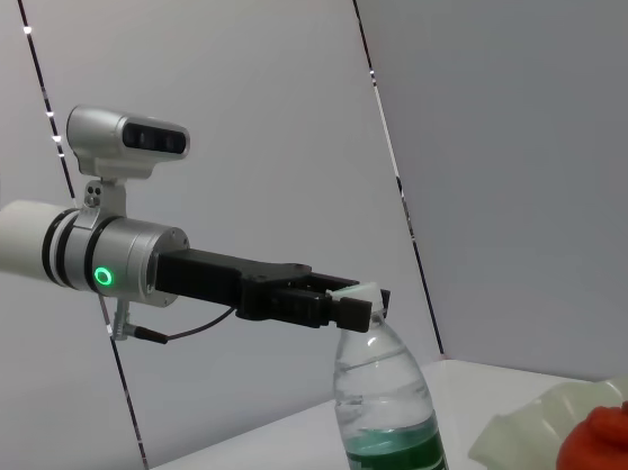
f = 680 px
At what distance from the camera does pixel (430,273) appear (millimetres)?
918 mm
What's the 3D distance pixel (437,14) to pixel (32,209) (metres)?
0.499 m
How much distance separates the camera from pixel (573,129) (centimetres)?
64.4 cm
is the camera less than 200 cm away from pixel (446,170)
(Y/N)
Y
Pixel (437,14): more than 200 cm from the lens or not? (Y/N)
N
